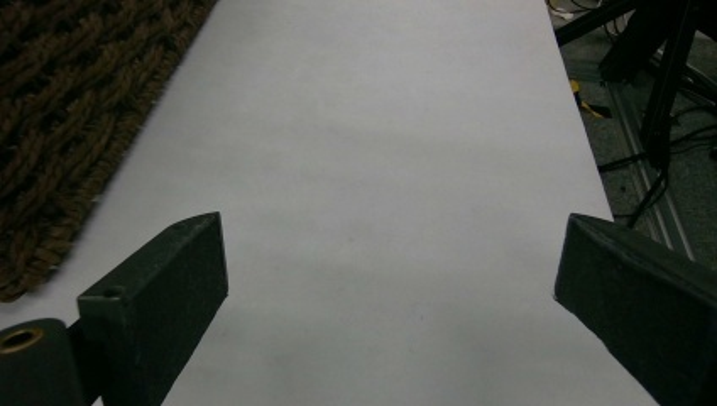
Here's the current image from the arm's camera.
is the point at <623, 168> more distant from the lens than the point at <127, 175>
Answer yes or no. yes
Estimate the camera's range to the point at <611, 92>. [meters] 1.217m
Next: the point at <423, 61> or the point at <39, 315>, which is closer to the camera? the point at <39, 315>
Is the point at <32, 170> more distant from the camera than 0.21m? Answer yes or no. no
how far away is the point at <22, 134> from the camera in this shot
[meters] 0.117m
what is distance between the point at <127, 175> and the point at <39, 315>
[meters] 0.062m
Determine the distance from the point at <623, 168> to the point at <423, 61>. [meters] 1.126m
